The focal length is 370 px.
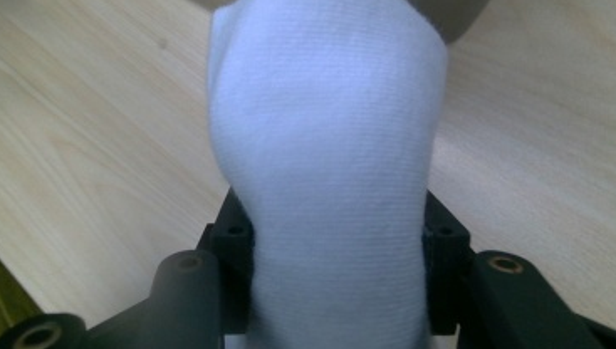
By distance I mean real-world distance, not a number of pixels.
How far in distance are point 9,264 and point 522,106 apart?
265 millimetres

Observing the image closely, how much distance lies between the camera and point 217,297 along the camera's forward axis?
6.0cm

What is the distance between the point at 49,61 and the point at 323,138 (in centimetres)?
21.4

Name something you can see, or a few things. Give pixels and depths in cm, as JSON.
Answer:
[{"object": "table", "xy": [62, 131], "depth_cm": 19.7}, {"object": "white rolled sock", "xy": [326, 148], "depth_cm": 7.0}]

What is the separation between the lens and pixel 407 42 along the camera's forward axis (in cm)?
7.3

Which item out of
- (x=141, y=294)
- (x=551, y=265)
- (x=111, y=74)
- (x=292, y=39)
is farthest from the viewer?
(x=111, y=74)

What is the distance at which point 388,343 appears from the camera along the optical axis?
0.07 m

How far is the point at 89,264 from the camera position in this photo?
0.598 feet

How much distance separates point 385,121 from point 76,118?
0.628 ft

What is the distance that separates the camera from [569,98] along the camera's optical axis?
0.14 meters

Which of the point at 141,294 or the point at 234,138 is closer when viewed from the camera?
the point at 234,138

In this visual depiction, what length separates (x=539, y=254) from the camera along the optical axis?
0.454 ft

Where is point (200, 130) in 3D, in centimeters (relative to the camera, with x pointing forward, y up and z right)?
(17.8, 2.2, -5.3)

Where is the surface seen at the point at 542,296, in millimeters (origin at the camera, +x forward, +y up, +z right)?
(62, -20, 39)

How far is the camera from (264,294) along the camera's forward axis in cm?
7.7

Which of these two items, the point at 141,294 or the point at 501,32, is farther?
the point at 141,294

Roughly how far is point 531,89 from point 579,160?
0.03 metres

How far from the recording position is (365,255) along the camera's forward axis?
0.07 metres
